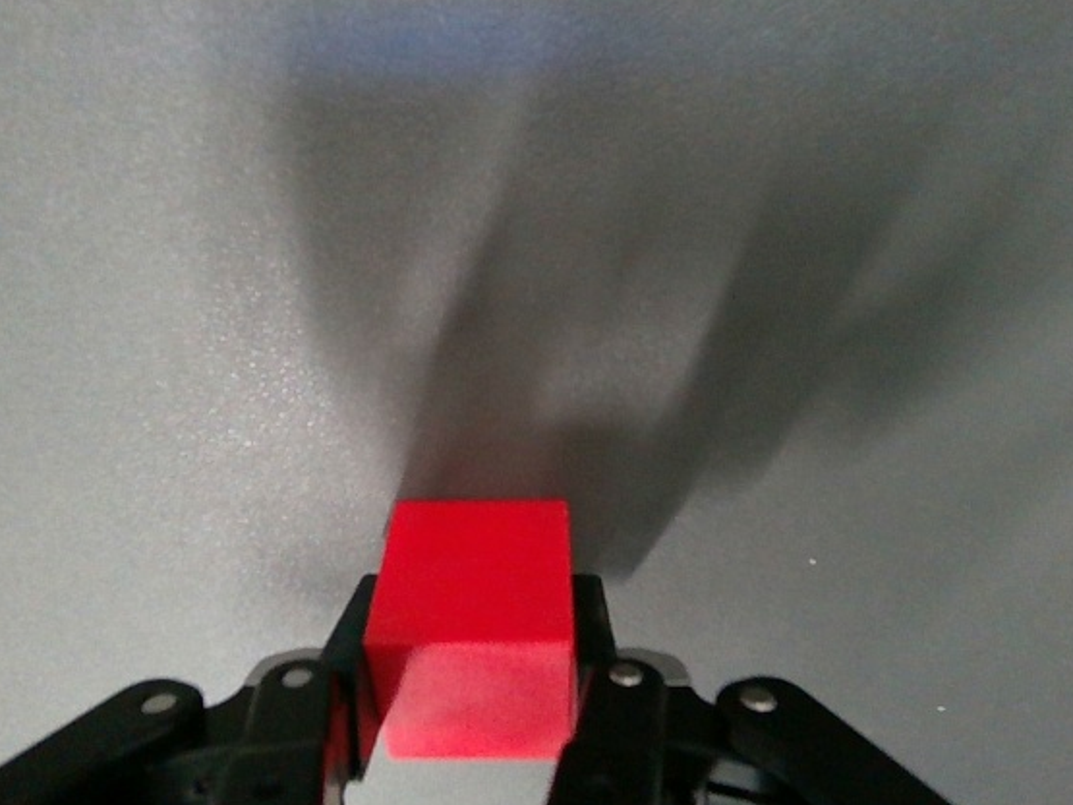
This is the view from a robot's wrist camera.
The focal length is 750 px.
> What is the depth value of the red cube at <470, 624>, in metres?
0.126 metres.
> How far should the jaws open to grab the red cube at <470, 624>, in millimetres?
35 millimetres.
